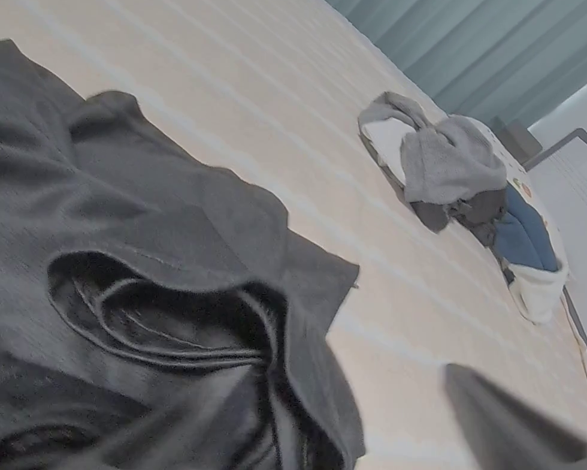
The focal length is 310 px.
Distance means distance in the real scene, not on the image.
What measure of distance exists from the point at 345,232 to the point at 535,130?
67.80 inches

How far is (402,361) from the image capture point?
22.0cm

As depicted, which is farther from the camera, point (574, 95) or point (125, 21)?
point (574, 95)

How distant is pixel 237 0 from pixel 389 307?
1.607 feet

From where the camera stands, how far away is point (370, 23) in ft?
4.13

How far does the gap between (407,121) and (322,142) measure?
0.18 meters

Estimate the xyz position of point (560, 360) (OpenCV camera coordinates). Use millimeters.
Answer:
(523, 266, 461)

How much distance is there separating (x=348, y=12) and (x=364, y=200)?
1387 millimetres

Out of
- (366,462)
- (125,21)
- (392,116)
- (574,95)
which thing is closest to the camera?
(366,462)

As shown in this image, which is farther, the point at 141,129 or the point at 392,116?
the point at 392,116

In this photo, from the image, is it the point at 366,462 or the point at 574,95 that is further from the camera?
the point at 574,95

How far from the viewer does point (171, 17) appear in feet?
0.92

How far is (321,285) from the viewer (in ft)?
0.62

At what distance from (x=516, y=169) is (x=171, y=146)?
1.10 metres

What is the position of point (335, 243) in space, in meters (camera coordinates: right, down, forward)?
(0.034, 0.007, 0.249)

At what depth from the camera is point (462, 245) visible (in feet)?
1.41

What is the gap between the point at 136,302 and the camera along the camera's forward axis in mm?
139

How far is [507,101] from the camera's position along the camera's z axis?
1318mm

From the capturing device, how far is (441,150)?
33.5cm

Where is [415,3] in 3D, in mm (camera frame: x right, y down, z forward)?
(528, -1071, 1137)

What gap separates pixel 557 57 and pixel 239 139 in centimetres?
176.4

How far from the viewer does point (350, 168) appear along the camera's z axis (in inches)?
13.05

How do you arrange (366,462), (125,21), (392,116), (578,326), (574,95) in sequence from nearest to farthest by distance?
(366,462) < (125,21) < (392,116) < (578,326) < (574,95)
